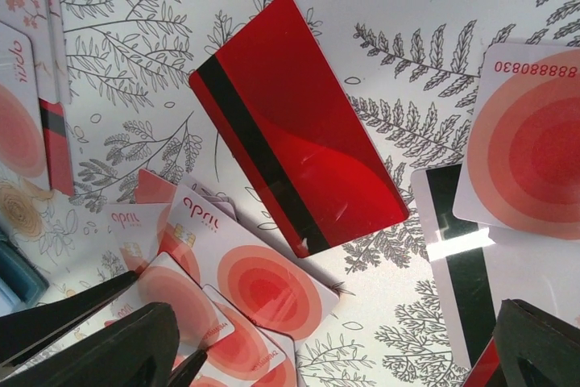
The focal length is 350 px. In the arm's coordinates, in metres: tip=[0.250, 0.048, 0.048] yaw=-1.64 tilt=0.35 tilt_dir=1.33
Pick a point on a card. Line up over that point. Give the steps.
Card: pixel (566, 175)
Where the gripper would land: (378, 245)
Gap right in the image ~ 0.056 m
Gap up in the image ~ 0.034 m
Image right, in the arm's axes = (cos(yaw), sin(yaw)) = (cos(-1.64), sin(-1.64)) = (-0.069, -0.998)
Image up, in the arm's axes = (-sin(yaw), cos(yaw)) = (0.998, -0.069)
Move = gap right * image right + gap up * image up = 0.056 * (-0.069, -0.998) + 0.034 * (0.998, -0.069) = (0.030, -0.058) m
New position = tip + move = (0.250, 0.048) + (0.030, -0.058) = (0.280, -0.010) m
Distance to move = sqrt(0.030**2 + (-0.058)**2) = 0.065 m
Lined up before the move (within 0.02 m)? 0.065 >= 0.02, so no
